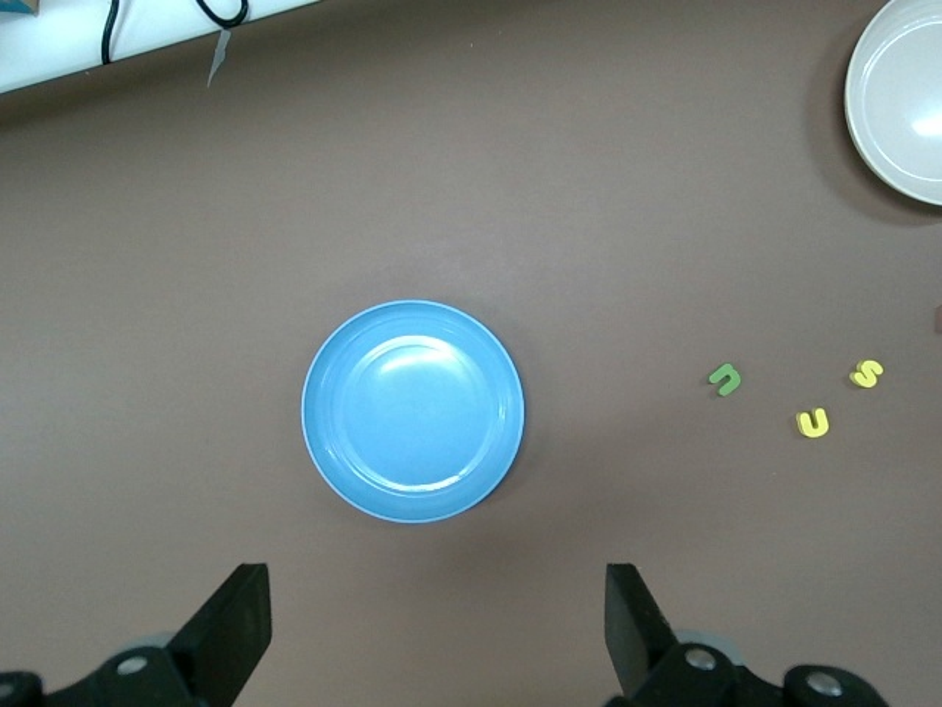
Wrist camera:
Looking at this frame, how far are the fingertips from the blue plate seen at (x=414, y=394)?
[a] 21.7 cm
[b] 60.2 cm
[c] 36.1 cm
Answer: [c]
